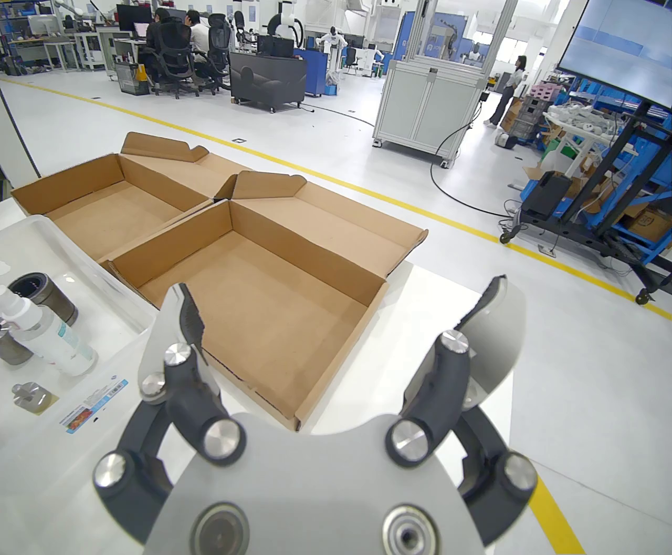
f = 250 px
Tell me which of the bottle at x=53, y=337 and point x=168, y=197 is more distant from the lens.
As for the bottle at x=53, y=337 and point x=168, y=197, the farther away is point x=168, y=197.
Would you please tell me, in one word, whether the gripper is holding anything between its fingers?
No
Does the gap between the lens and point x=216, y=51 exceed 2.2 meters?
yes
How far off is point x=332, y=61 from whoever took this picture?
The z-distance from the camera to point x=332, y=61 is 5.11 meters.
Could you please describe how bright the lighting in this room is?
Bright and even
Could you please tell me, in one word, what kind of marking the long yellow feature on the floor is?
Line
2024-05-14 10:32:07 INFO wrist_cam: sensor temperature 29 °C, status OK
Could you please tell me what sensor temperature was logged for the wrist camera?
29 °C
